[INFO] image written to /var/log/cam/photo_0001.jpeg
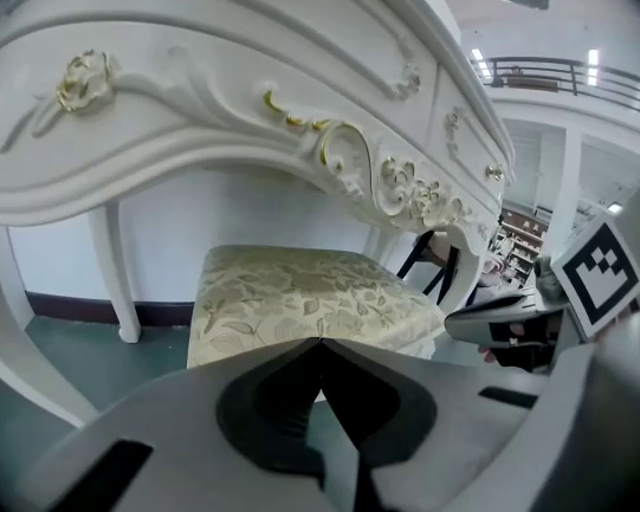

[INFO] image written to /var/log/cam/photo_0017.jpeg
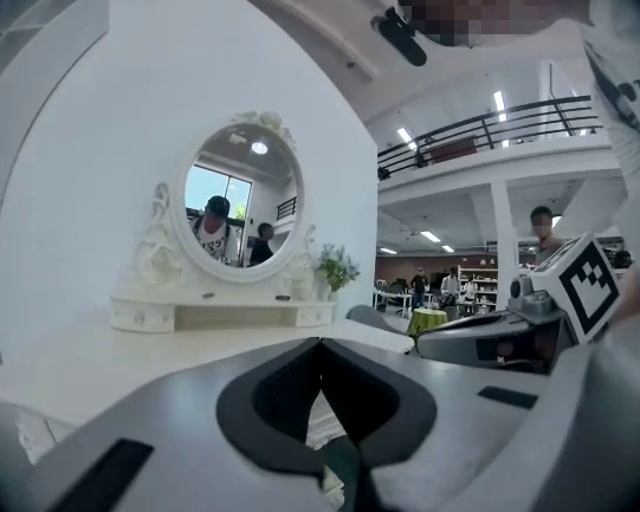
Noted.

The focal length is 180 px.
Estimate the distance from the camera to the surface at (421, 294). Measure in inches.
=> 227.9 inches.
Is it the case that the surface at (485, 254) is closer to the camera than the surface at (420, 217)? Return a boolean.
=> False
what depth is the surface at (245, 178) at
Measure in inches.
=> 24.6 inches.
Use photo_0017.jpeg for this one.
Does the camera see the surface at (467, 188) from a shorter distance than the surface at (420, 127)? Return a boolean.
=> True
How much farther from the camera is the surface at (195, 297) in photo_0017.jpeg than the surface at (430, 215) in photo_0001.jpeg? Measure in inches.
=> 11.0 inches.
